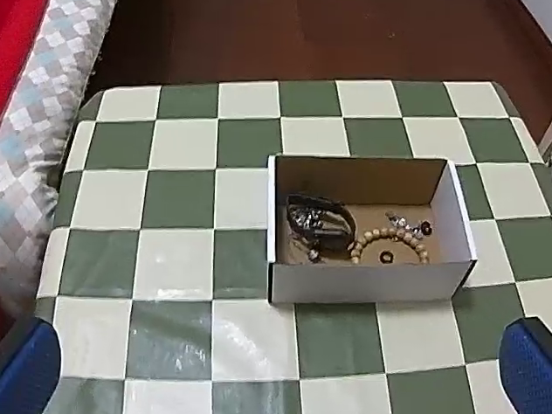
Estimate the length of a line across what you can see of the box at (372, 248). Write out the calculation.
Actual size ≈ 13.8 cm
Endpoints: (372, 158), (372, 302)
Apparent size = 302 − 158 = 144 px
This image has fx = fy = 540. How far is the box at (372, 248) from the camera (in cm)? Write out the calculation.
Distance from the camera = focal length × actual size / apparent size = 540 × 13.8 / 144 = 51.8 cm
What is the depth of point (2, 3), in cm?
72.4
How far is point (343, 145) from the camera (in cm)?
60.8
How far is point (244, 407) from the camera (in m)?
0.406
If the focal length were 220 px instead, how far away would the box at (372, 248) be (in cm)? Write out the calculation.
Distance from the camera = focal length × actual size / apparent size = 220 × 13.8 / 144 = 21.1 cm
